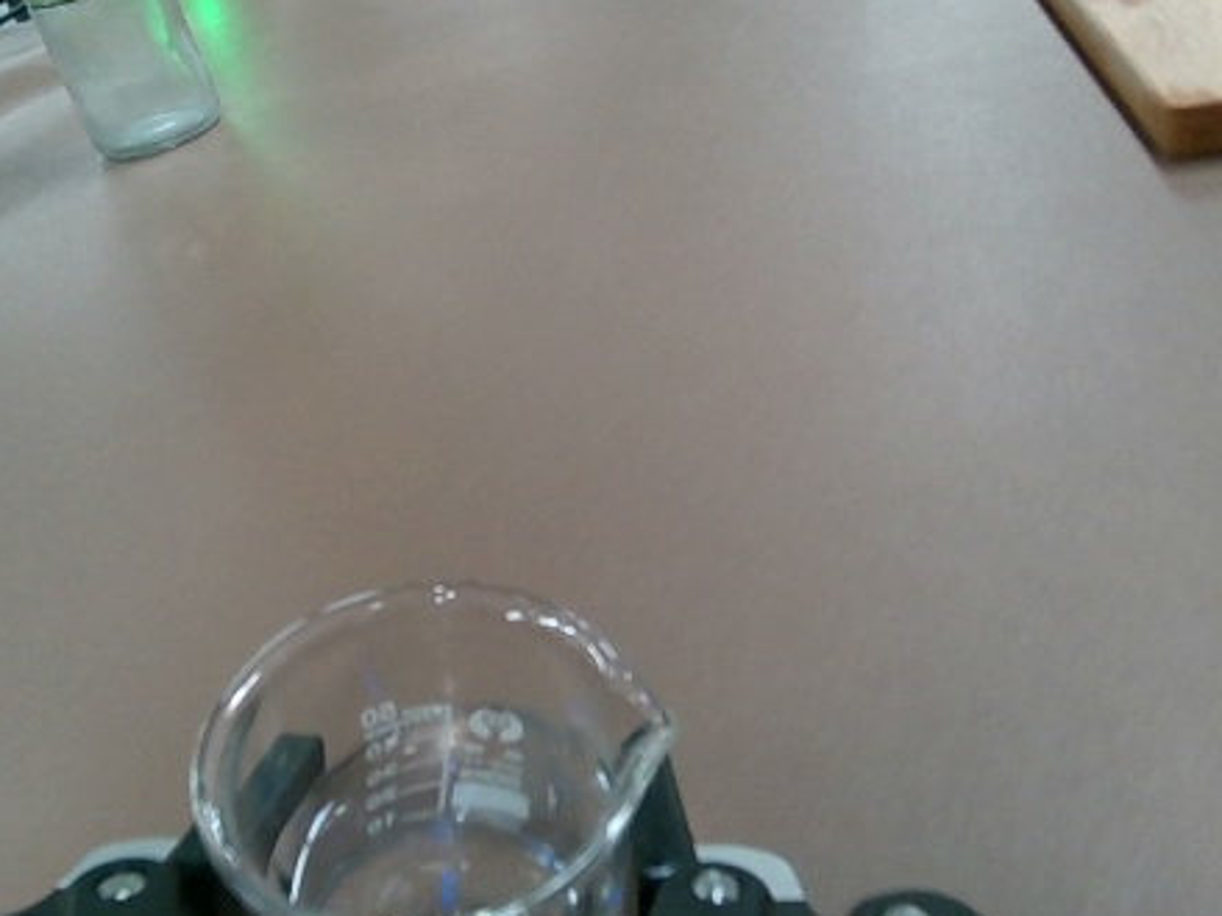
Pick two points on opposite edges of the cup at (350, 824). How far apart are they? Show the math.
Physical size ≈ 5.0 cm
Opposite edges: (196, 824), (630, 824)
Size in the image = 630 − 196 = 434 px
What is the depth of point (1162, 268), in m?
0.27
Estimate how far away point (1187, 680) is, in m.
0.17
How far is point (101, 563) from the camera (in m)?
0.27
